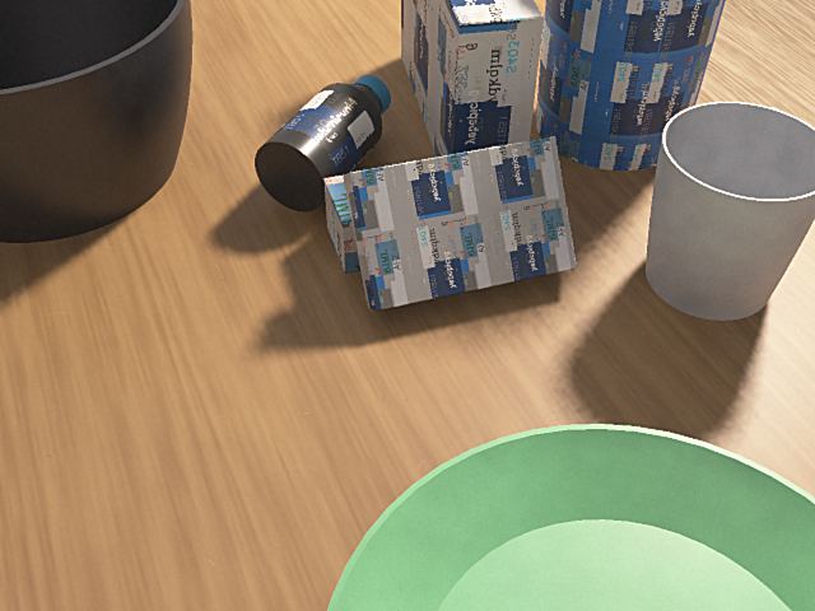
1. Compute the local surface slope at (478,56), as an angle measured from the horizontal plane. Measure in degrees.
90
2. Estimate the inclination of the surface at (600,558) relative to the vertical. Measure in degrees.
90
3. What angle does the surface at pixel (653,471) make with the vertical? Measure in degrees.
58
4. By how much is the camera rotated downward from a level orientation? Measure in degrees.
45
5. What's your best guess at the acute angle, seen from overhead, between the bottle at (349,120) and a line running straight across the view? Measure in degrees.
63
